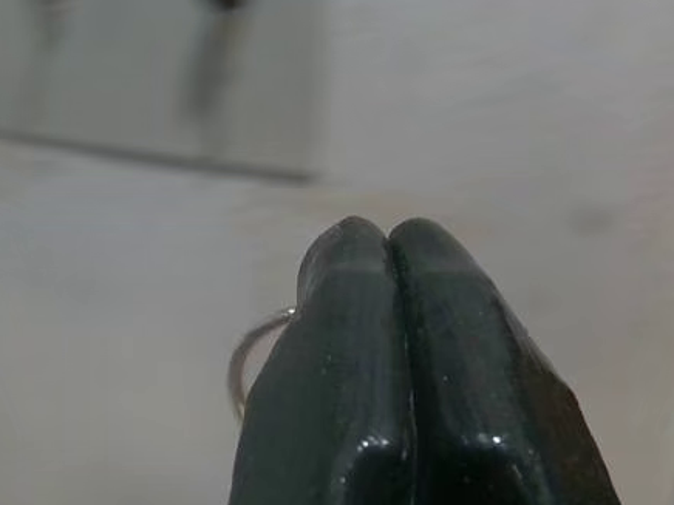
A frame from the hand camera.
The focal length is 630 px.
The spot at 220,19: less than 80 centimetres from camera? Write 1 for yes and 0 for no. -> 1
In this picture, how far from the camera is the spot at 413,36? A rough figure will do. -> Around 38 centimetres.
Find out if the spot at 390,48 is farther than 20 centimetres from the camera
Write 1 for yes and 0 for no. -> 1
